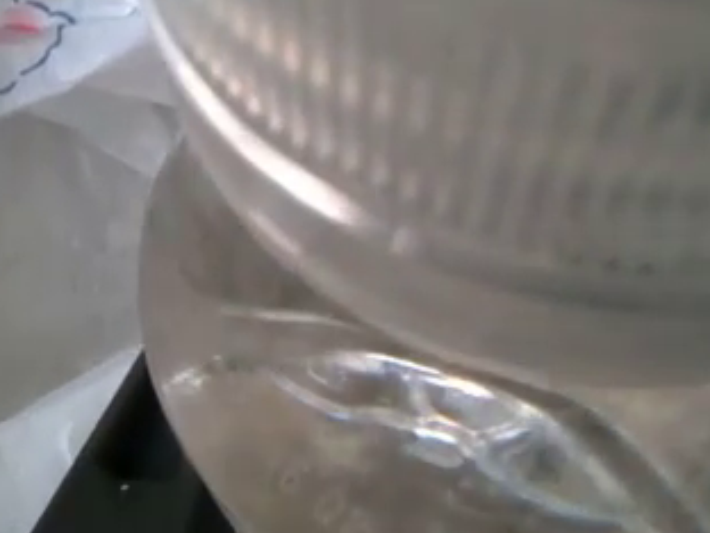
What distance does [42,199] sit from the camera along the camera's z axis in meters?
0.287

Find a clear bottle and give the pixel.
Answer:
(506, 335)

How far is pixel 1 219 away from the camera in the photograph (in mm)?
273

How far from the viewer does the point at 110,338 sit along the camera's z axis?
27.3 centimetres

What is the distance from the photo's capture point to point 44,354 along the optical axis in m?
0.257
